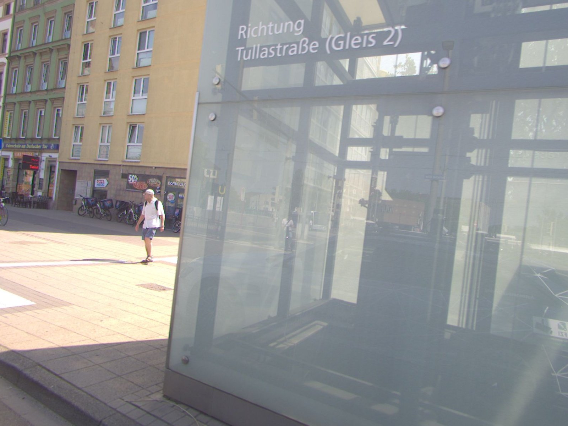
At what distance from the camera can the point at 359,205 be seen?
6.61 ft

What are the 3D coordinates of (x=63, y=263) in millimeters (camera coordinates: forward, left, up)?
(7734, 4668, -1035)

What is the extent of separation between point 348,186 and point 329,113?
1.48 ft

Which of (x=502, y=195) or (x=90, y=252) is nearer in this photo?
(x=502, y=195)

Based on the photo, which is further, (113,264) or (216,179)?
(113,264)

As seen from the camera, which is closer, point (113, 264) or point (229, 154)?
point (229, 154)

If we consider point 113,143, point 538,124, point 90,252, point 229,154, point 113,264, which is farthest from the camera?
point 113,143

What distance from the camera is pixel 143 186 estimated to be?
815 inches

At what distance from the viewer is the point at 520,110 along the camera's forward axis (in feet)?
5.29

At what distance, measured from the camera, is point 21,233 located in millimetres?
12452

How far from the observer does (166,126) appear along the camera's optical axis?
1990 centimetres

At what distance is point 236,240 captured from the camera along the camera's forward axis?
2.37m

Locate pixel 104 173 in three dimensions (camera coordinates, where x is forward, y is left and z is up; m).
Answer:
(22.84, 11.23, 2.35)

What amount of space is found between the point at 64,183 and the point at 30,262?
21.0 m

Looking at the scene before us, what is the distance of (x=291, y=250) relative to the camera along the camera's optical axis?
7.03 feet

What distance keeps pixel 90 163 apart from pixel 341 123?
2514cm

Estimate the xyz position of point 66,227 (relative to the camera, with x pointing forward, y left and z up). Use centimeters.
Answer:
(1576, 936, -60)

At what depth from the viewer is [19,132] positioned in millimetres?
28812

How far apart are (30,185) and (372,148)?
32.7 m

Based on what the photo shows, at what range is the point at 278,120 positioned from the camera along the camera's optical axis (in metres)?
2.26

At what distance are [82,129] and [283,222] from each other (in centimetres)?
2597

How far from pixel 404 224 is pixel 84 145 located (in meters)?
26.3

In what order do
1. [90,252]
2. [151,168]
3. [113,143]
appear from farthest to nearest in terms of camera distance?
1. [113,143]
2. [151,168]
3. [90,252]
